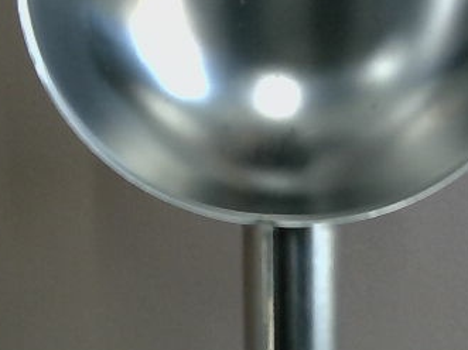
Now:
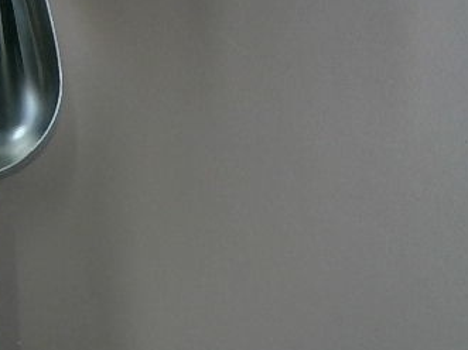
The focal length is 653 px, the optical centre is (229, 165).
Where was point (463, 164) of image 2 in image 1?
out of view
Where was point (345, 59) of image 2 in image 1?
out of view
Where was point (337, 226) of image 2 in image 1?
out of view
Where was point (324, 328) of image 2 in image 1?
out of view
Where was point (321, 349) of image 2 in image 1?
out of view
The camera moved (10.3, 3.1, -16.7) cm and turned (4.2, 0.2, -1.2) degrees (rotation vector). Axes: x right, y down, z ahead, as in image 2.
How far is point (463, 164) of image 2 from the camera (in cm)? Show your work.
In image 1: out of view, so can't triangulate
Depth by eye ≈ 38.2 cm
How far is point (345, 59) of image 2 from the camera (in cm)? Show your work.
In image 1: out of view, so can't triangulate
Depth by eye ≈ 37.9 cm
